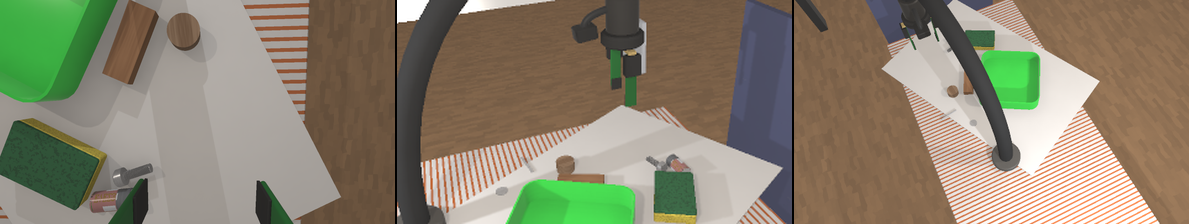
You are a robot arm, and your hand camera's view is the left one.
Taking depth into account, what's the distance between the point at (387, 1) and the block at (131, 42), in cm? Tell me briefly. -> Roughly 148.4 cm in a straight line.
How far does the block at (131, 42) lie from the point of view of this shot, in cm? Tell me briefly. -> Estimated at 23.9 cm.
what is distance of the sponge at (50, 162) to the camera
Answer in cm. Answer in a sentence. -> That's 24.9 cm.
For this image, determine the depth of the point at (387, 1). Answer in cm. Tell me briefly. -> 110.3 cm, roughly.
